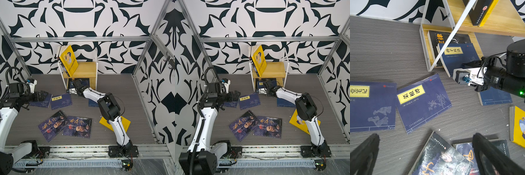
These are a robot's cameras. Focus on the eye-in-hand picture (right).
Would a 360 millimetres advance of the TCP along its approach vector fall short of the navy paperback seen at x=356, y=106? No.
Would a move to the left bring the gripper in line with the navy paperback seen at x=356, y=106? Yes.
